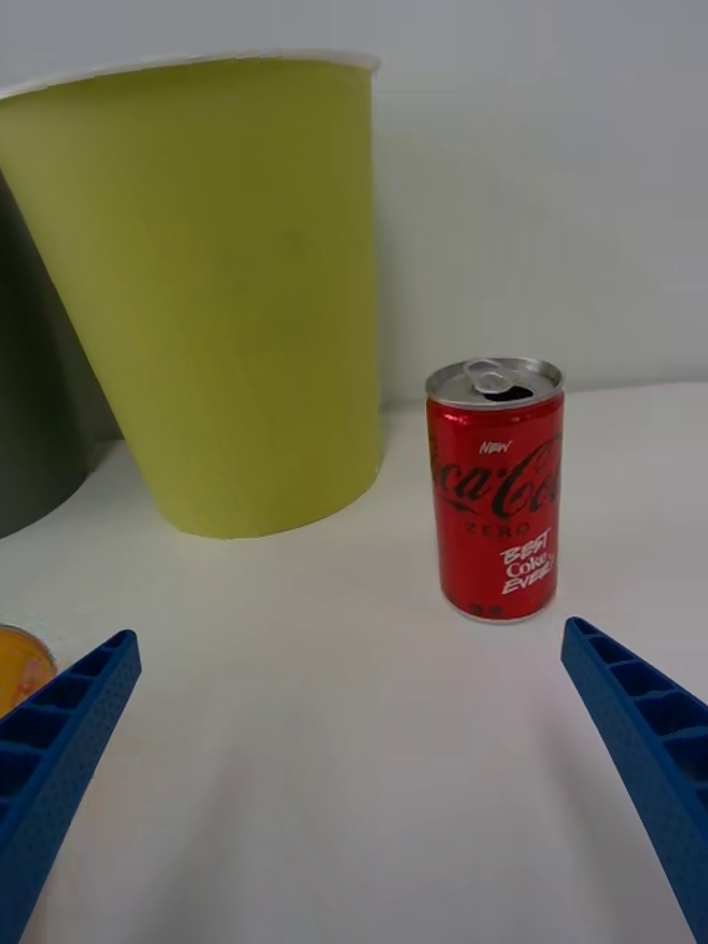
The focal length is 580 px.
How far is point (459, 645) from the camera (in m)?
0.245
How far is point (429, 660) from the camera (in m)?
0.241
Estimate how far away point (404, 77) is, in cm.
37.4
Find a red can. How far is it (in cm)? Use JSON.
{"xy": [496, 490], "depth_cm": 21.7}
